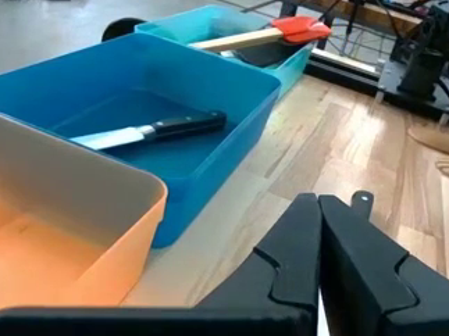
1. How far apart sideways are the gripper tips and the knife, and in what direction?
left by 8.4 cm
2. how far forward must the claw go to be level with the knife
37.4 cm
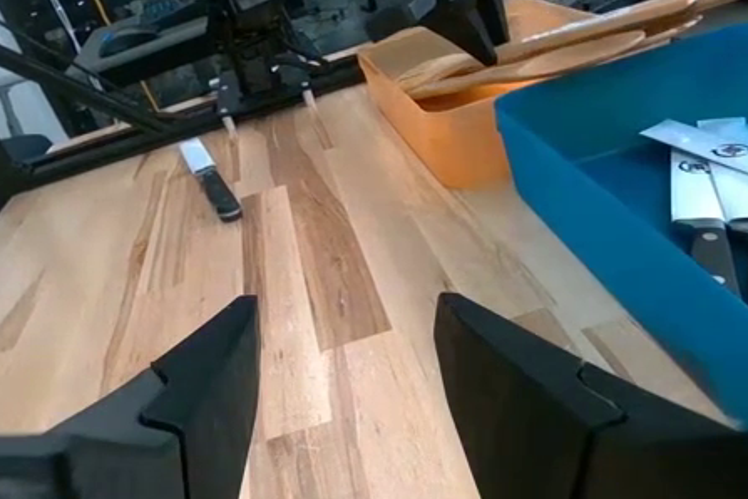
3. How far apart sideways are the gripper tips and the black handle at pixel (705,230), and in what direction?
right by 20.5 cm
4. how far forward must the claw go to be level with the blue bin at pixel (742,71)
28.4 cm
